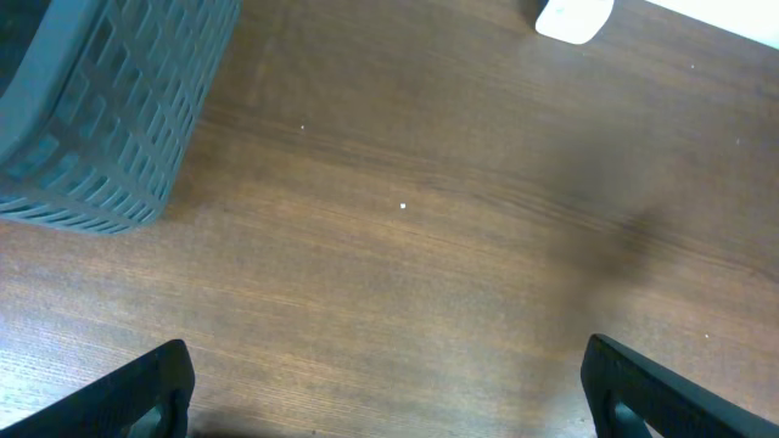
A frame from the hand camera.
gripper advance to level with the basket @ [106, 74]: 18.3 cm
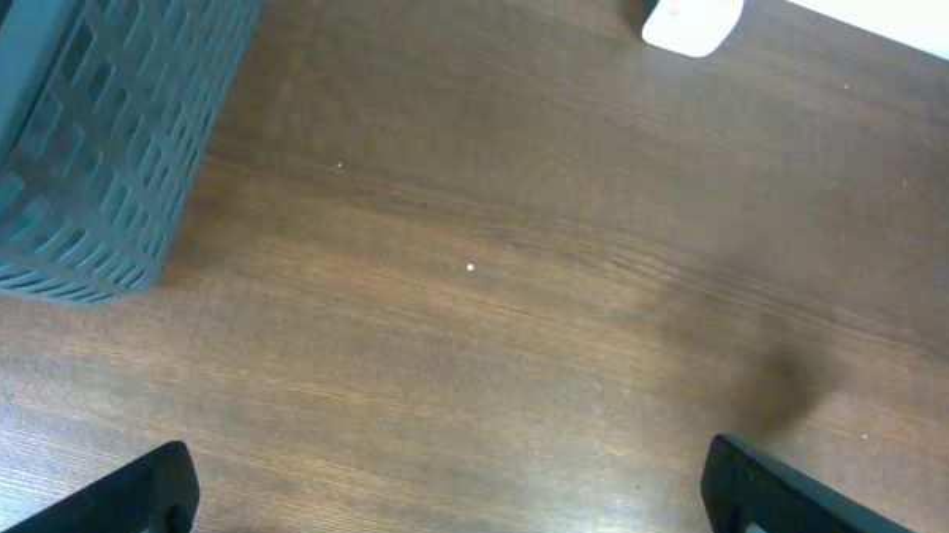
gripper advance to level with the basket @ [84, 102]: 18.1 cm
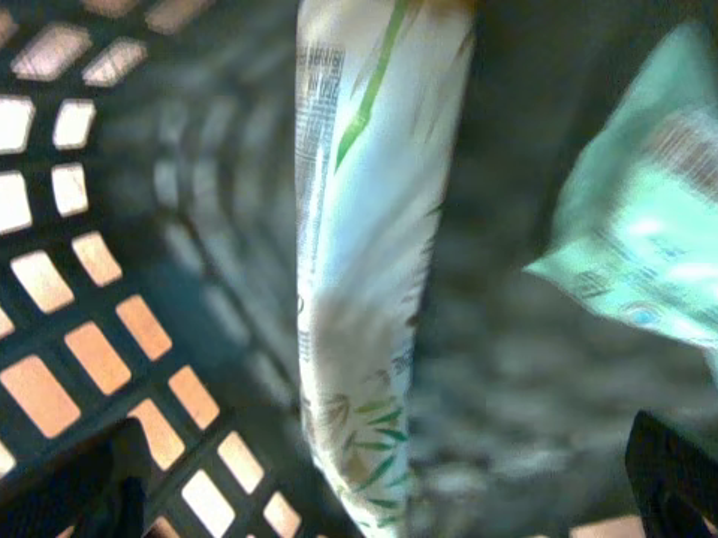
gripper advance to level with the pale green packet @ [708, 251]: 4.5 cm
